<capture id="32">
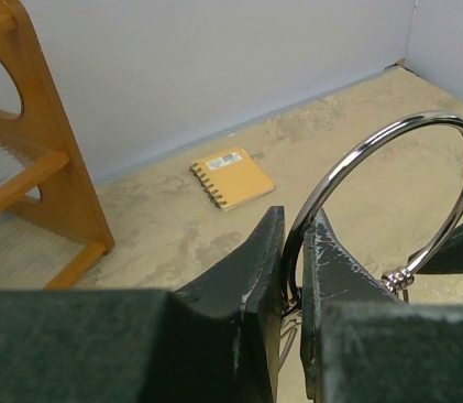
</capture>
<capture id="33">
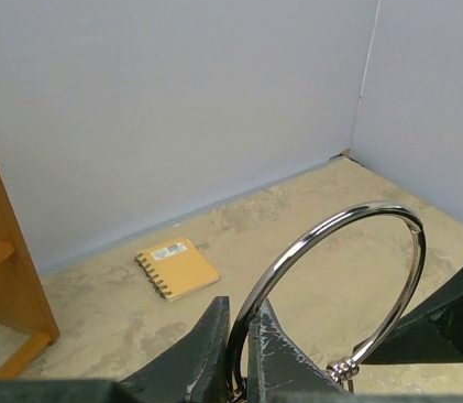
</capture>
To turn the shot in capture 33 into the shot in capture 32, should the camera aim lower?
Yes
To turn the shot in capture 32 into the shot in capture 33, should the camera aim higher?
Yes
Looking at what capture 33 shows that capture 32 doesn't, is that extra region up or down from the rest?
Up
